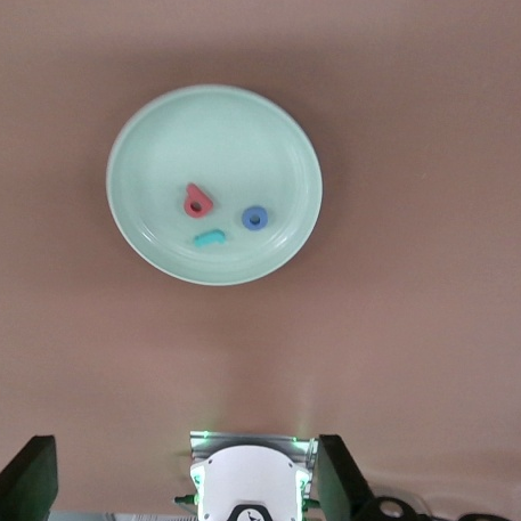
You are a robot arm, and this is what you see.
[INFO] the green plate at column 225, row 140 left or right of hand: right
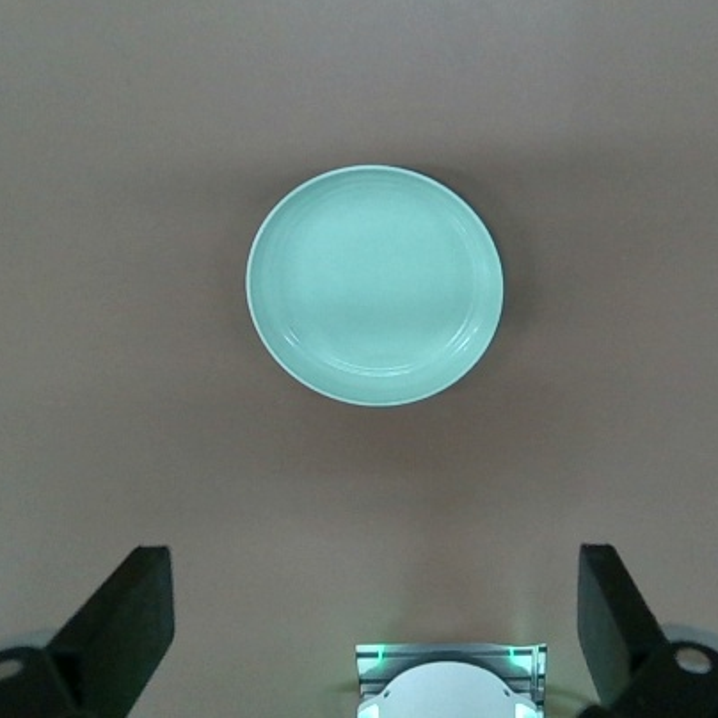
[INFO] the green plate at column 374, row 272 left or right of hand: left
